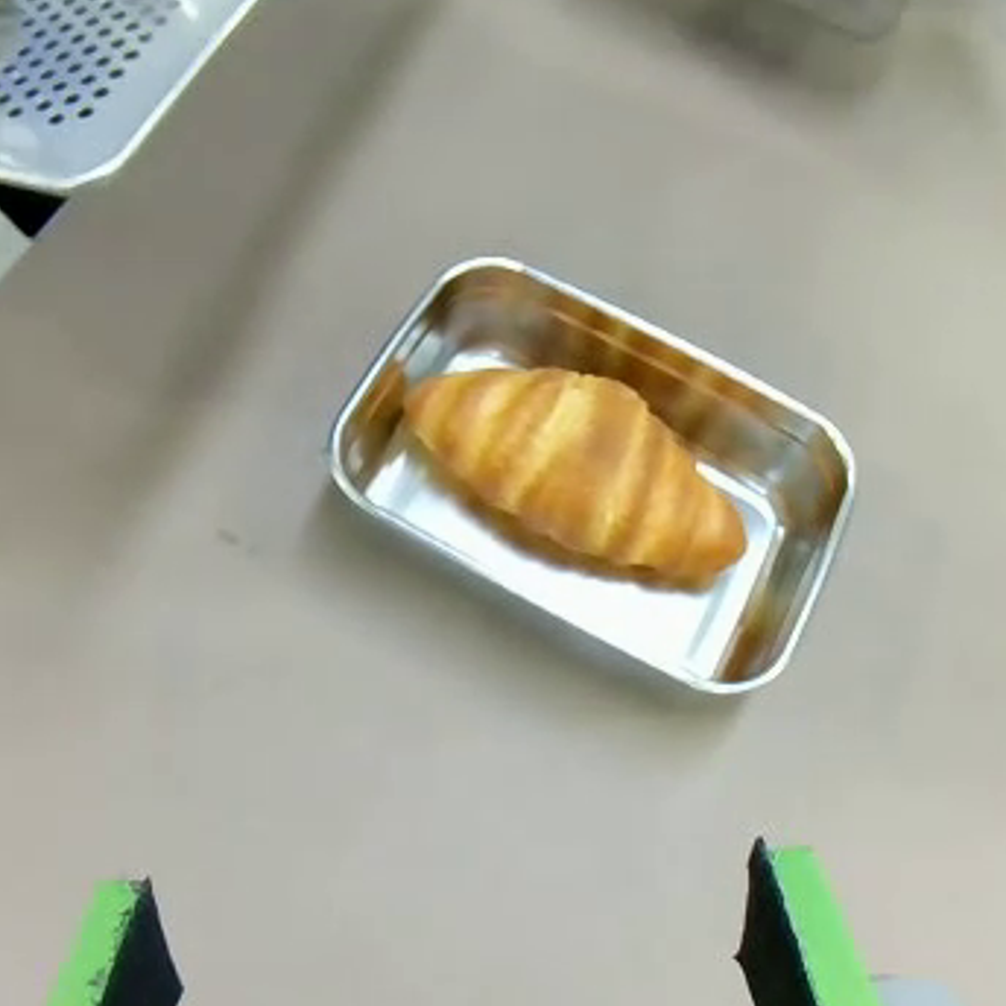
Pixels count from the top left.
When the metal tray at <773, 454> is dragged toward the photo's centre, which side of it leads, left or right?
left
Would turning the camera right swing it away from or toward the metal tray at <773, 454>?
toward
